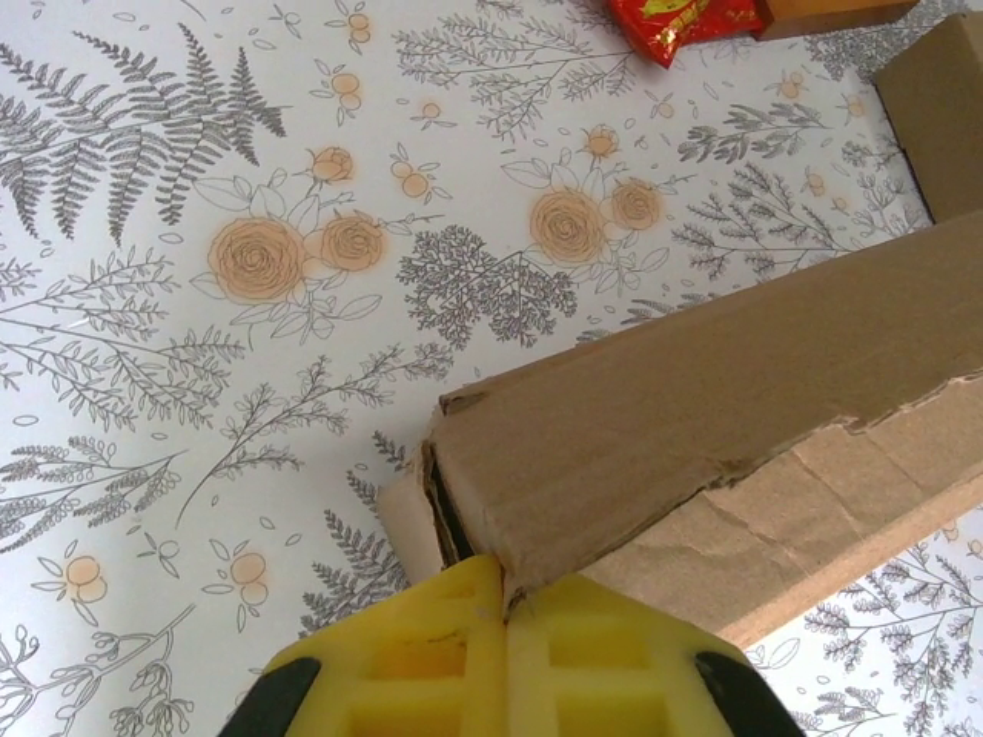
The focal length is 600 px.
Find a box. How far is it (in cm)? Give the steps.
Pixel: (930, 88)
Edge pixels: (929, 34), (929, 204)
Size in the image = 204 - 34 = 170 px
Real size ≈ 9.5 cm
Distance = focal length · real size / size in the image = 600 · 9.5 / 170 = 33.5 cm
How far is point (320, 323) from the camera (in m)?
0.26
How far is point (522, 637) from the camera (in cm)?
6.7
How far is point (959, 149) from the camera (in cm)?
33.7
